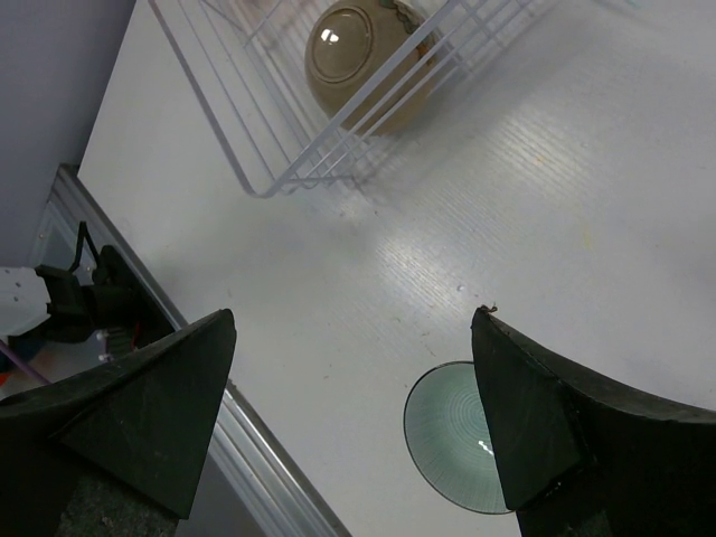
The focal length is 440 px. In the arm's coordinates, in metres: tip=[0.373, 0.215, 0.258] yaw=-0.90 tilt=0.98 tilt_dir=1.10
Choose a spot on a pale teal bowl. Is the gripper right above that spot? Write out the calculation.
Pale teal bowl: pixel (453, 442)
Where the gripper would land: (520, 285)
Error right in the image ≈ -0.047 m
Error up in the image ≈ -0.131 m
Image right, in the arm's axes = (cos(yaw), sin(yaw)) = (cos(-0.90), sin(-0.90)) = (0.622, -0.783)
Image up, in the arm's axes = (-sin(yaw), cos(yaw)) = (0.783, 0.622)
Move = error right × image right + error up × image up = -0.047 × (0.622, -0.783) + (-0.131) × (0.783, 0.622) = (-0.132, -0.045) m
New position = tip + move = (0.373, 0.215) + (-0.132, -0.045) = (0.241, 0.170) m
Distance to move = √((-0.132)² + (-0.045)²) = 0.139 m
Lined up (within 0.02 m)? 0.139 ≥ 0.02, so no
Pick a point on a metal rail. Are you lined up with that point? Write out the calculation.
Metal rail: pixel (280, 481)
Where the gripper would land: (520, 285)
Error right in the image ≈ -0.263 m
Error up in the image ≈ -0.235 m
Image right, in the arm's axes = (cos(yaw), sin(yaw)) = (cos(-0.90), sin(-0.90)) = (0.622, -0.783)
Image up, in the arm's axes = (-sin(yaw), cos(yaw)) = (0.783, 0.622)
Move = error right × image right + error up × image up = -0.263 × (0.622, -0.783) + (-0.235) × (0.783, 0.622) = (-0.348, 0.060) m
New position = tip + move = (0.373, 0.215) + (-0.348, 0.060) = (0.025, 0.275) m
Distance to move = √((-0.348)² + 0.060²) = 0.353 m
Lined up (within 0.02 m)? 0.353 ≥ 0.02, so no
